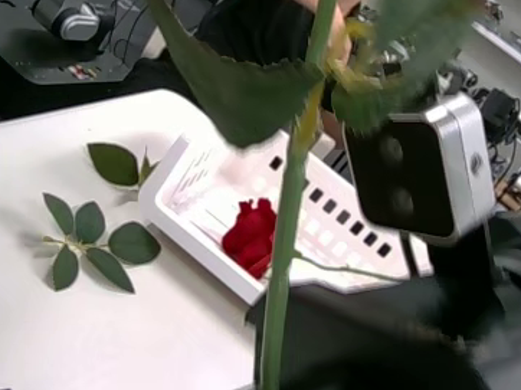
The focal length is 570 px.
When the broad serrated leaf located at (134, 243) and the red flower located at (249, 239) are slid together sideways, which edge of the red flower located at (249, 239) makes contact, right or left?
Answer: left
Suppose a straight sweep across the picture passes the red flower located at (249, 239) and then the broad serrated leaf. Does it end on the left or right side?
Answer: left
